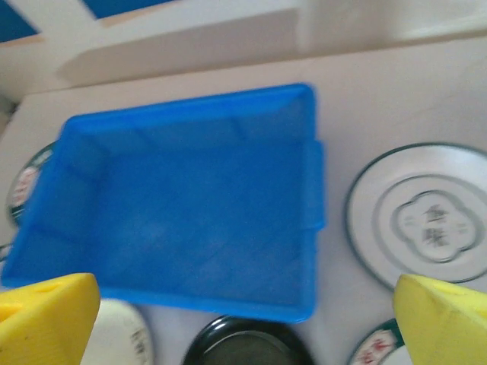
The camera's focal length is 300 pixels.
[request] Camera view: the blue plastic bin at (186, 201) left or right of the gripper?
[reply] left
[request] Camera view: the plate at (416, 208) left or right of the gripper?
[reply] right
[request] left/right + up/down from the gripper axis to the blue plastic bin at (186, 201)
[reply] 8.2 cm to the left, then 14.1 cm down
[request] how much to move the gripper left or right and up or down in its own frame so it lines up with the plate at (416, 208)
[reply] 18.8 cm to the right, then 10.0 cm down
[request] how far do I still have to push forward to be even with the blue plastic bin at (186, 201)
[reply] 29.3 cm
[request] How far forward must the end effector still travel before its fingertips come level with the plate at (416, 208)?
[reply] 21.0 cm
